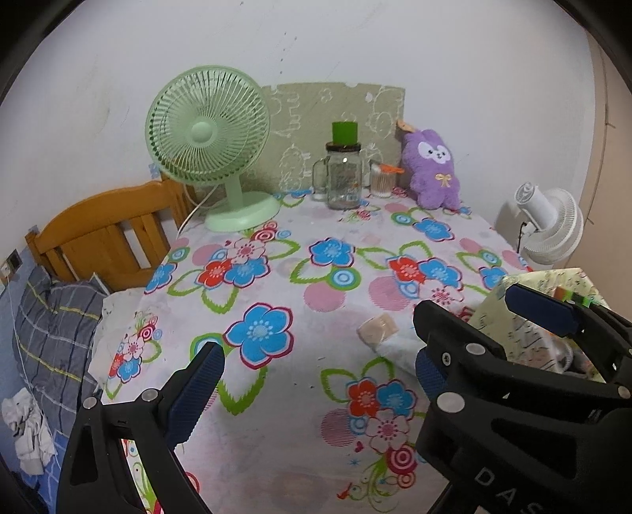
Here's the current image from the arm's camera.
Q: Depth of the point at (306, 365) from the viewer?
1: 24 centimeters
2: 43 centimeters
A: 1: 24 centimeters
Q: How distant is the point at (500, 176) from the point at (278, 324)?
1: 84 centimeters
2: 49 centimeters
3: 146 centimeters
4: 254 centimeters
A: 1: 84 centimeters
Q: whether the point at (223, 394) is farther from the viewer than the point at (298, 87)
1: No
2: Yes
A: 1: No
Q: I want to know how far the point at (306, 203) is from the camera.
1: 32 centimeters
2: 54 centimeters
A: 2: 54 centimeters
